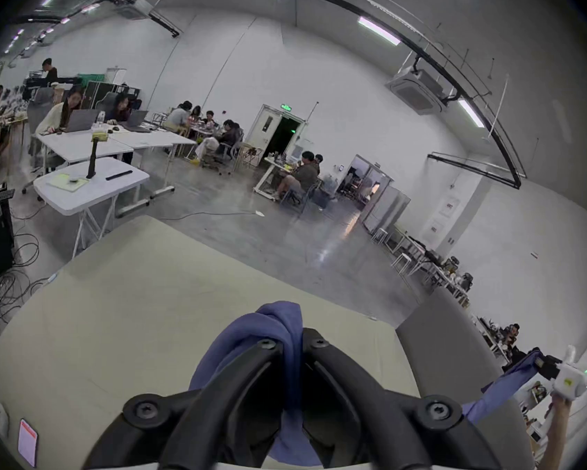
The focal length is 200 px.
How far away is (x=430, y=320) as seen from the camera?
104.9cm

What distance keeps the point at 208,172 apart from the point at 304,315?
12.296ft

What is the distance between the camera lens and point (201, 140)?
3.745 meters

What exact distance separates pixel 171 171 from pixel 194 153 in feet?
3.838

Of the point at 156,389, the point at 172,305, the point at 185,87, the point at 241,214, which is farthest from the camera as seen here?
the point at 185,87

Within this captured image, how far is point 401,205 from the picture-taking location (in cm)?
561.3

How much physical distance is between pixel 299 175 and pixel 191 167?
223.6cm

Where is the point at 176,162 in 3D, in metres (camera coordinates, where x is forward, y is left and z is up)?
(3.472, 2.403, 1.538)

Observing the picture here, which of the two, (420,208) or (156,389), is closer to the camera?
(156,389)

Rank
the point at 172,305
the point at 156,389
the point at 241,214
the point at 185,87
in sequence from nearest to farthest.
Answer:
the point at 156,389, the point at 172,305, the point at 241,214, the point at 185,87

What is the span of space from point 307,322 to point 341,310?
35.0cm

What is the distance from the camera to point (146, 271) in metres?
0.715

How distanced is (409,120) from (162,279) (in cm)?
774.2

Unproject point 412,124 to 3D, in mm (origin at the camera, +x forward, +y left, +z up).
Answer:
(5401, -4126, 3879)

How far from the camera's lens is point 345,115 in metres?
5.519

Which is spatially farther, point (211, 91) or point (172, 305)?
point (211, 91)

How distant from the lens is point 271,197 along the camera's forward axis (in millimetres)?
4114

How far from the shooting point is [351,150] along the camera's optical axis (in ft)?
19.706

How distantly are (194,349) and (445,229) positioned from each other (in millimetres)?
7839

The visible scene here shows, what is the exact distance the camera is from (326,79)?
16.483 feet

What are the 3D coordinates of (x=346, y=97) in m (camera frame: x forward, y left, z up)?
(5.244, -1.698, 4.441)

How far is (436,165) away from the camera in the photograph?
5.872 m

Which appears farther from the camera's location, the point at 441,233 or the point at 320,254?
the point at 441,233
